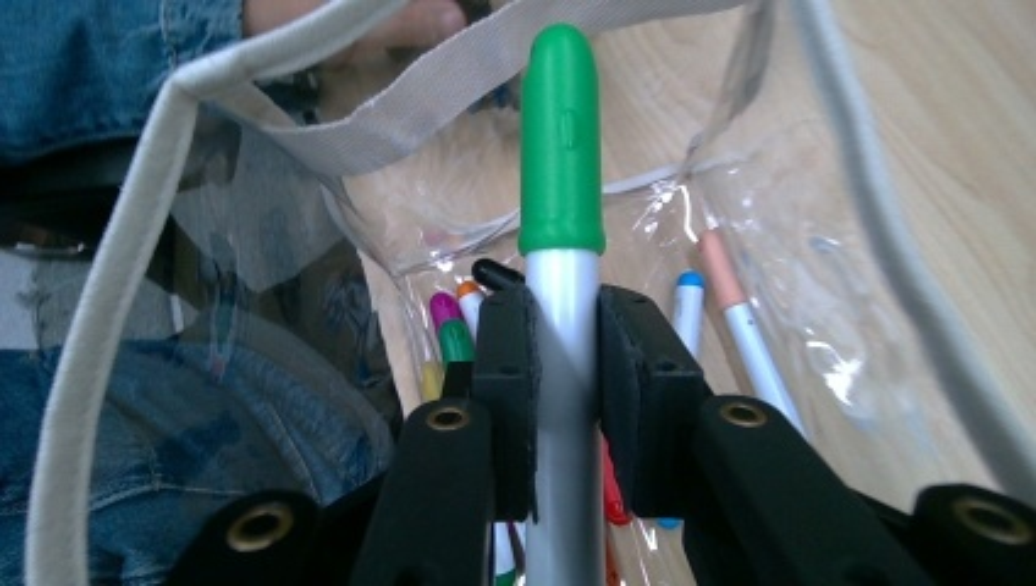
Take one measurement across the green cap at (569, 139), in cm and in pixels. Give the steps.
Actual size ≈ 1.8 cm
Edges: (521, 139), (599, 139)
Size in the image = 599 - 521 = 78 px
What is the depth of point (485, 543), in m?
0.051
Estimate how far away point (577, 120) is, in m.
0.117
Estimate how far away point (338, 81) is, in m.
0.373
